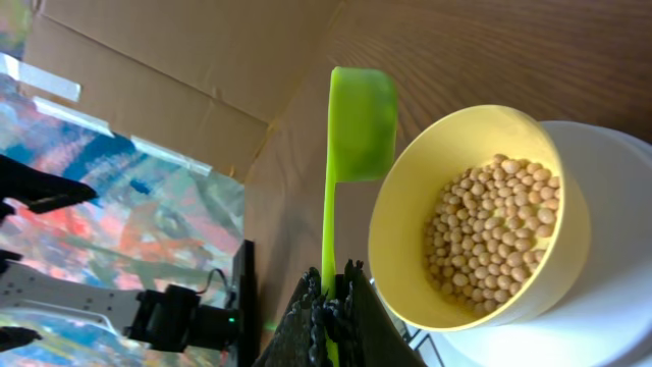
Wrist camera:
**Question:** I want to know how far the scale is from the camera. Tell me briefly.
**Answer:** Maybe 13.7 cm.

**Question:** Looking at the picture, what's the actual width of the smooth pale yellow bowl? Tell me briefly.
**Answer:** 11.5 cm, roughly.

